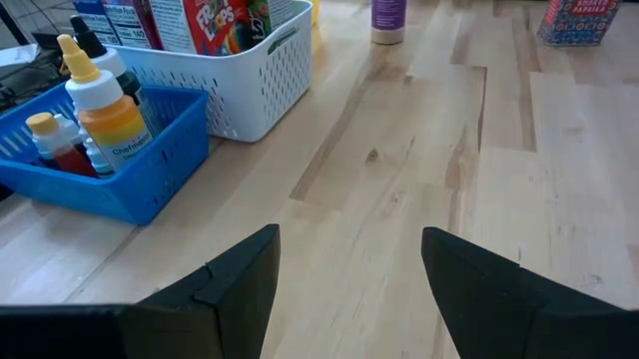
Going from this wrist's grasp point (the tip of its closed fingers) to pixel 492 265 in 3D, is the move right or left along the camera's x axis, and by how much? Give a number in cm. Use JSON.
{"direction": "right", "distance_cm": 3.0}

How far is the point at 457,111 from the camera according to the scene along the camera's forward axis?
0.317 meters

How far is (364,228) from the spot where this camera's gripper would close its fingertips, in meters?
0.113

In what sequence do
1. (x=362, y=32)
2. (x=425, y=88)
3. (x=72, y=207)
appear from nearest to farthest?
(x=72, y=207), (x=425, y=88), (x=362, y=32)

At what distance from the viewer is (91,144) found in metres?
0.227

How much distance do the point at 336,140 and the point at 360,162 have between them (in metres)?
0.038

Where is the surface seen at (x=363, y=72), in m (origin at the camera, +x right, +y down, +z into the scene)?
(0.050, -0.134, 0.390)

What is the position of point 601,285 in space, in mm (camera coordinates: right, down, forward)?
(157, 58, 180)

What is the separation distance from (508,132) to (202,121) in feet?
0.869

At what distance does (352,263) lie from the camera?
201 millimetres

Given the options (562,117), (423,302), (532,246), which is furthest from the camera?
(562,117)

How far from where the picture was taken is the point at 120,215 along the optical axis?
229 mm

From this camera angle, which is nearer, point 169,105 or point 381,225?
point 381,225

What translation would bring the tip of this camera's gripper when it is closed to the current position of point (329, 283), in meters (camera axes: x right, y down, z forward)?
(-0.006, 0.041, 0.083)

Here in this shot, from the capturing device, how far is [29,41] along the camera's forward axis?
2.948 metres

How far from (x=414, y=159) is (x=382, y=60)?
196 millimetres

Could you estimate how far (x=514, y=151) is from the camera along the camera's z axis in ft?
0.877

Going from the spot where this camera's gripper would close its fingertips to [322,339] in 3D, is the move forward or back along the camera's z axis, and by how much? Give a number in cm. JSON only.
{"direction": "forward", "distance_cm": 6.0}

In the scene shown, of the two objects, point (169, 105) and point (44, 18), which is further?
point (44, 18)

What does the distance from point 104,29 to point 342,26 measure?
1.120ft

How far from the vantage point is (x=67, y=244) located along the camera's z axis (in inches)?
8.93

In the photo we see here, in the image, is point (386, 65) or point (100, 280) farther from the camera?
point (386, 65)

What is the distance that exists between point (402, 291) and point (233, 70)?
0.192 meters

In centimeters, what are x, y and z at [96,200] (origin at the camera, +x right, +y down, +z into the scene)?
(-15.3, 1.2, 21.7)

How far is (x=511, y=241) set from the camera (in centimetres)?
20.4

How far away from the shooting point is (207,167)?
0.279m

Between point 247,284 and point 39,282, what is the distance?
0.215 meters
